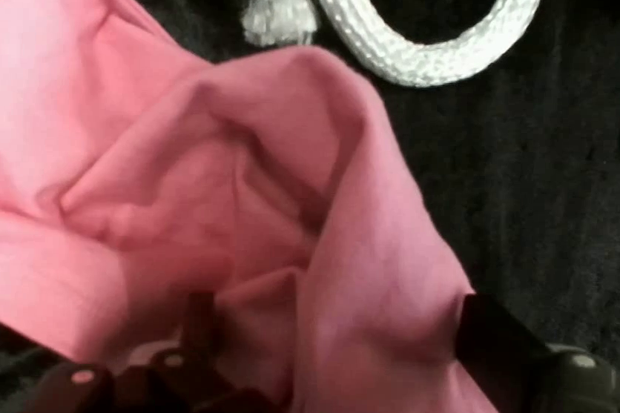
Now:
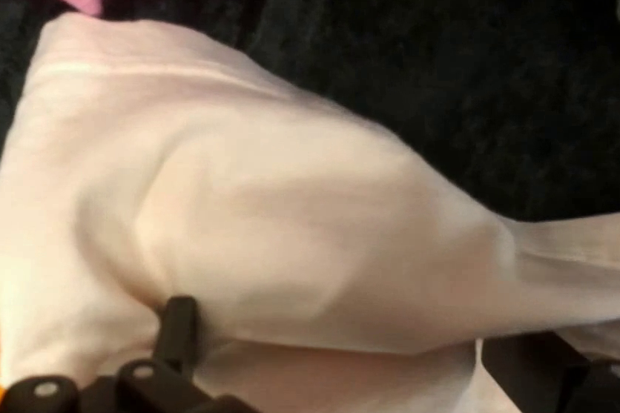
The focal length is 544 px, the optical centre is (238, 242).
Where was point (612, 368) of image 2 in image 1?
on the gripper
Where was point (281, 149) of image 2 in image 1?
out of view
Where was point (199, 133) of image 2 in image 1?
out of view
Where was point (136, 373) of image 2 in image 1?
on the gripper
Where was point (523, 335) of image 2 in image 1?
on the gripper
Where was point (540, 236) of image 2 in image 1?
out of view
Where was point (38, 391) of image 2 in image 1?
on the gripper
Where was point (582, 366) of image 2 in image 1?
on the gripper
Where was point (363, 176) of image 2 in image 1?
out of view
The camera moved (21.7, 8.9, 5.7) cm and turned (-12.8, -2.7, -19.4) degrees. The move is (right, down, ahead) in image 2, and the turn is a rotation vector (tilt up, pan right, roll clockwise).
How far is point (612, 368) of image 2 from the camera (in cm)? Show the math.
Match in image 1: it moves with the camera, so can't triangulate
Depth ~ 11.6 cm
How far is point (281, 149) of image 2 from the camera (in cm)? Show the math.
Match in image 1: out of view, so can't triangulate
Depth ~ 14.2 cm
